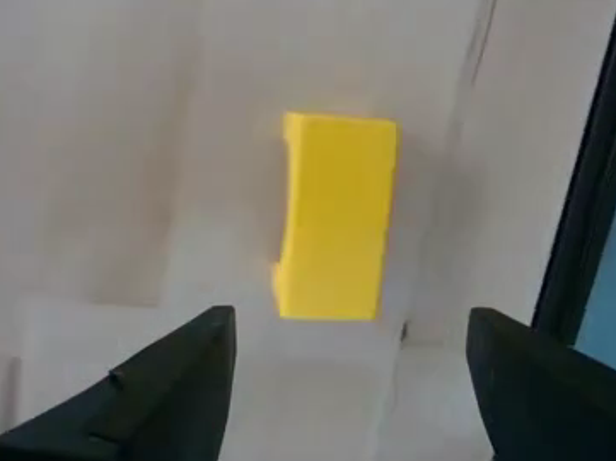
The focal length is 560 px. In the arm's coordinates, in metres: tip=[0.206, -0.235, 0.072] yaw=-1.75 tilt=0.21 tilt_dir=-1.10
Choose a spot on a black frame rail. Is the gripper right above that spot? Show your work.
Black frame rail: at (615, 183)
Where the gripper would land: (309, 257)
Error right in the picture ≈ 0.124 m
Error up in the picture ≈ 0.017 m
Picture right, in the arm's axes = (cos(yaw), sin(yaw)) = (cos(-1.75), sin(-1.75)) = (-0.178, -0.984)
Picture up, in the arm's axes = (-sin(yaw), cos(yaw)) = (0.984, -0.178)
Move = error right * picture right + error up * picture up = 0.124 * (-0.178, -0.984) + 0.017 * (0.984, -0.178) = (-0.005, -0.125) m
Target = tip + move = (0.206, -0.235) + (-0.005, -0.125) = (0.201, -0.360) m
Distance to move = sqrt((-0.005)^2 + (-0.125)^2) = 0.125 m
Lined up (within 0.02 m)? 0.125 >= 0.02, so no
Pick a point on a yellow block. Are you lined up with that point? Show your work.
Yellow block: at (337, 217)
Where the gripper would land: (309, 257)
Error right in the picture ≈ 0.008 m
Error up in the picture ≈ 0.013 m
Picture right, in the arm's axes = (cos(yaw), sin(yaw)) = (cos(-1.75), sin(-1.75)) = (-0.178, -0.984)
Picture up, in the arm's axes = (-sin(yaw), cos(yaw)) = (0.984, -0.178)
Move = error right * picture right + error up * picture up = 0.008 * (-0.178, -0.984) + 0.013 * (0.984, -0.178) = (0.011, -0.010) m
Target = tip + move = (0.206, -0.235) + (0.011, -0.010) = (0.217, -0.245) m
Distance to move = sqrt(0.011^2 + (-0.010)^2) = 0.015 m
Lined up (within 0.02 m)? 0.015 < 0.02, so yes
